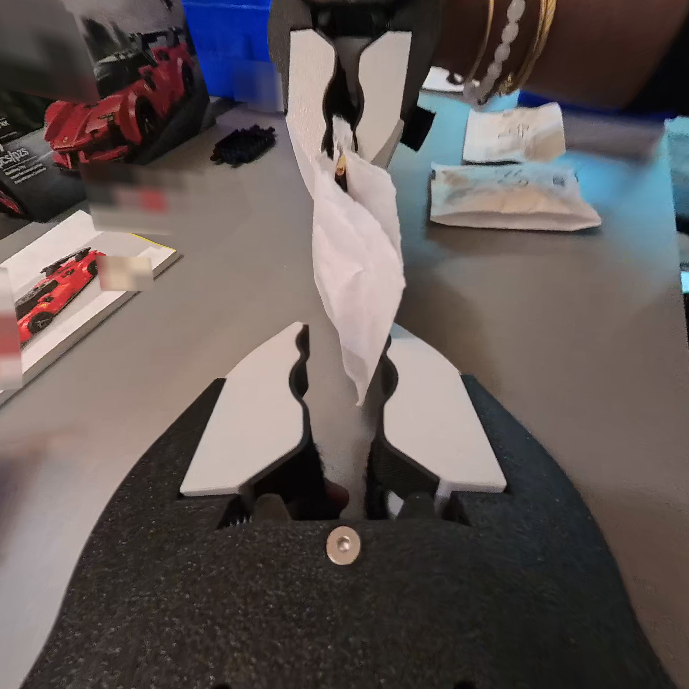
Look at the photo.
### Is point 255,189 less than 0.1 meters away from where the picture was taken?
no

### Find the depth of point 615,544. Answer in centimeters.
13 centimeters

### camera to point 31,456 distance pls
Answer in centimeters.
17 centimeters

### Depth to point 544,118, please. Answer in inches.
13 inches

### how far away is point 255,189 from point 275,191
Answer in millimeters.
24 millimeters

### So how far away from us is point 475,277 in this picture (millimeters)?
232 millimeters

